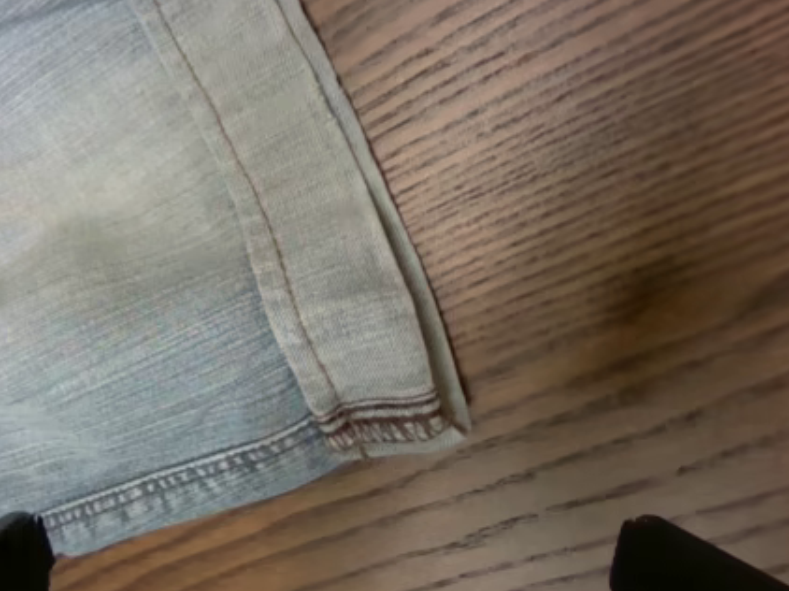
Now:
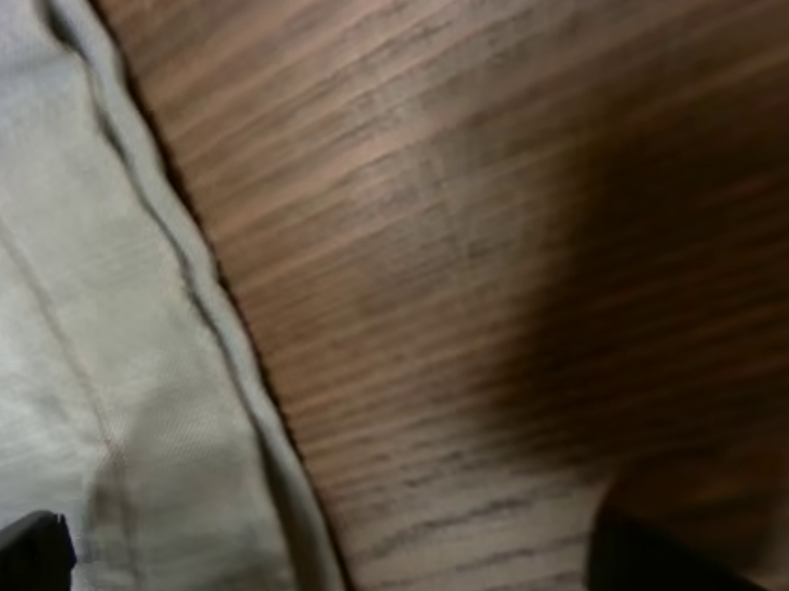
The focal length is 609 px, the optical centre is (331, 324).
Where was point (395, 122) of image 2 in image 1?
[418, 116]
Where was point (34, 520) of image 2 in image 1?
on the gripper
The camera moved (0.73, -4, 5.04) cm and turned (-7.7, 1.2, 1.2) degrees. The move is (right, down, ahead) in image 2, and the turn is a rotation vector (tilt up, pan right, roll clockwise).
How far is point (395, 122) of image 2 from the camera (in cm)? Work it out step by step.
In image 1: (418, 116)
Lens distortion: small
Corrected for the turn = (418, 116) rotated by (7.7, -1.2, -1.2) degrees = (404, 19)
Shift in y = 19 - 122 = -103 px
Pixels from centre = 19 - 324 = -305 px
Depth = (focal length × move down - pixels from centre × move ahead) / shift = (609 × (-4) - (-305) × 5.04) / (-103) = (-2436 - (-1537.2)) / (-103) = -898.8 / (-103) = 8.7 cm
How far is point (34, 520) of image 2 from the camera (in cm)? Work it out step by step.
In image 1: it moves with the camera, so can't triangulate
Estimated depth ≈ 8.6 cm
